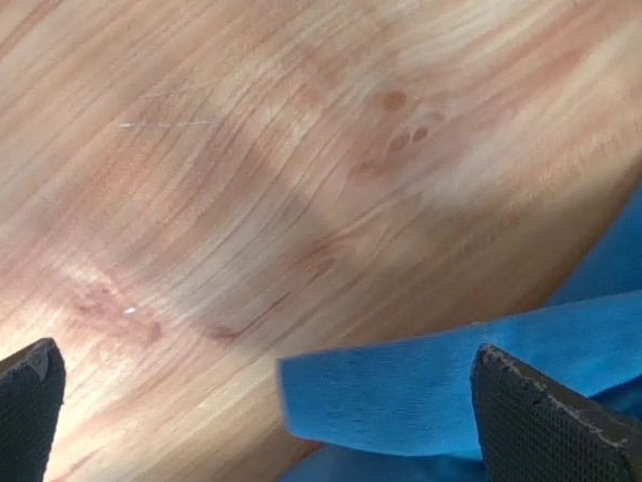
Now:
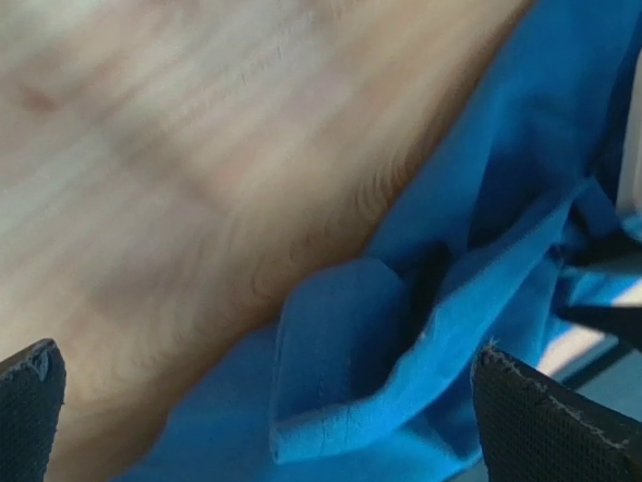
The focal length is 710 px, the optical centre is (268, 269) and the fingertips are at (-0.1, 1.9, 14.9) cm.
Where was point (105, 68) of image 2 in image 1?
[279, 305]
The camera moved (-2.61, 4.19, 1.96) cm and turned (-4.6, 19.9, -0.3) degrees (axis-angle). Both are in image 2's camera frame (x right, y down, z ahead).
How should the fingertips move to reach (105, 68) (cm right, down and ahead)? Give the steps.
Same point in image 1: (279, 305)
Lens distortion: small
With the camera's turn undone = (279, 305) rotated by (4.6, -19.9, 0.3) degrees = (23, 247)
Shift in y = 247 − 68 = 179 px
Pixels from centre = 247 − 269 = -22 px
Depth = (focal length × move down − pixels from centre × move ahead) / shift = (710 × 4.19 − (-22) × 1.96) / 179 = (2974.9 − (-43.12)) / 179 = 3018.02 / 179 = 16.9 cm
Right of the camera = (x − centre x) × depth / focal length = (105 − 268) × 16.9 / 710 = -3.9 cm
Down from the camera = (y − centre y) × depth / focal length = (68 − 269) × 16.9 / 710 = -4.8 cm
Offset = (right, down, depth) − fingertips = (-3.9, -4.8, 16.9) − (-0.1, 1.9, 14.9) = (-3.8, -6.7, 2.0) cm
Between the fingers? no
